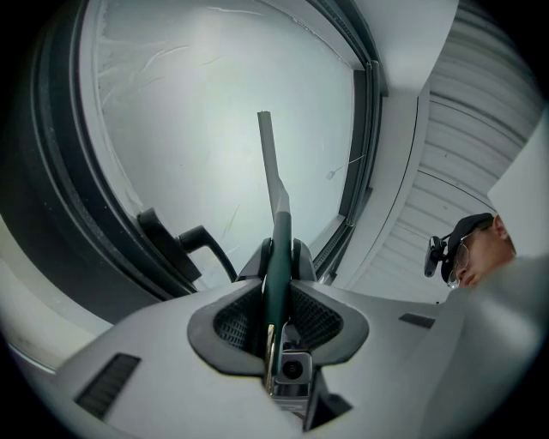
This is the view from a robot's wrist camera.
1. How far from the camera would you say the spot at (281, 290) is, in cm?
approximately 9.7 cm
2. The spot at (301, 269) — depth, in cm?
approximately 10.3 cm
3. Taking 21 cm as the threshold, is the spot at (266, 264) beyond it from the camera?
no
4. If you stretched a string from the spot at (266, 264) straight to the spot at (301, 269), how long would it be, in cm?
approximately 3.0 cm
